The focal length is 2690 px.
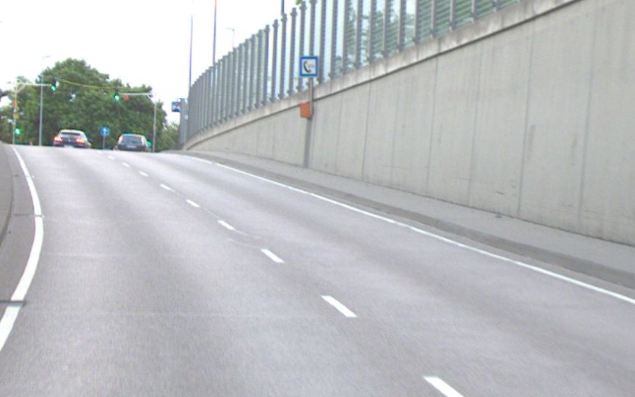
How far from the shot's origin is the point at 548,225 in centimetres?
4394

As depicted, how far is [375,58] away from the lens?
2736 inches

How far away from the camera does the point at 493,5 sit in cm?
5282

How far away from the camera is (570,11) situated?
43.5 m

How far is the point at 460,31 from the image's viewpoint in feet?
188
